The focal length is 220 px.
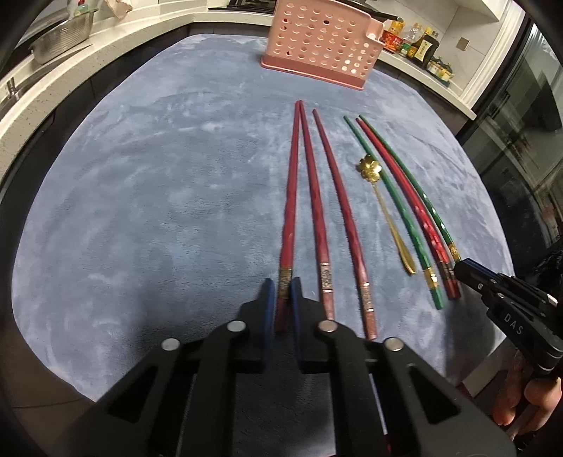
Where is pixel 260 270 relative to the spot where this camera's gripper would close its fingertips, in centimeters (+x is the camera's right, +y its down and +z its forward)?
(-1.3, -0.9, 0.1)

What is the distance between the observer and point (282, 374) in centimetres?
10.4

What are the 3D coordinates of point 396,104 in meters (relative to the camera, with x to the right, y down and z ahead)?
(0.226, -0.245, 0.333)

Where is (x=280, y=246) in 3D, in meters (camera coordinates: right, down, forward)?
(-0.001, 0.012, 0.141)

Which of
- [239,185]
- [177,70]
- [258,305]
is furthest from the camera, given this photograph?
[177,70]

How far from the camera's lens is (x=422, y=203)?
19.7cm

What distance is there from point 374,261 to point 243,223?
0.329 feet

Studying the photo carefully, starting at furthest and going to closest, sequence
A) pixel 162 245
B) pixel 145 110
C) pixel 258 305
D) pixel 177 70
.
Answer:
pixel 177 70, pixel 145 110, pixel 162 245, pixel 258 305

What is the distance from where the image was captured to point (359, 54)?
24.9 cm

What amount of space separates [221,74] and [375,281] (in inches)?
12.43

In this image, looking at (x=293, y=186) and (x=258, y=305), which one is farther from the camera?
(x=293, y=186)

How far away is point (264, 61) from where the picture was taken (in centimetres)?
27.2

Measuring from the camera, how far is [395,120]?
0.944ft

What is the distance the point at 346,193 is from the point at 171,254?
14.3cm

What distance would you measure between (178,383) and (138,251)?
0.093m

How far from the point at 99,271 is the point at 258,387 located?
12.4cm

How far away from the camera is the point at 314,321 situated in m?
0.084

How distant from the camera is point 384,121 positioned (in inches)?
10.70

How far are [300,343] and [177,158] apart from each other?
0.160 meters

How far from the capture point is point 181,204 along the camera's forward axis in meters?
0.139

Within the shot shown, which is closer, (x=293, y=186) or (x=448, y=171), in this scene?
(x=293, y=186)

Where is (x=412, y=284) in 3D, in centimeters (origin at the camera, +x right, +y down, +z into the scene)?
(10.7, 4.7, 15.0)

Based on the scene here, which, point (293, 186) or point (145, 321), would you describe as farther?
point (293, 186)

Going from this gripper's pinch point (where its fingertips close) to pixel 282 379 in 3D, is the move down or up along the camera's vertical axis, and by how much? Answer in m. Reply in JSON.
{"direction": "down", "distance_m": 0.053}

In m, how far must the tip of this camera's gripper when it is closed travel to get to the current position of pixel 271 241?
0.029

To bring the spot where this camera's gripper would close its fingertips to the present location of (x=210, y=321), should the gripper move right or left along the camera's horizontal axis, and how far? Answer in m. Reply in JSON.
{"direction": "left", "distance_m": 0.040}

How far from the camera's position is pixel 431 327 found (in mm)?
134
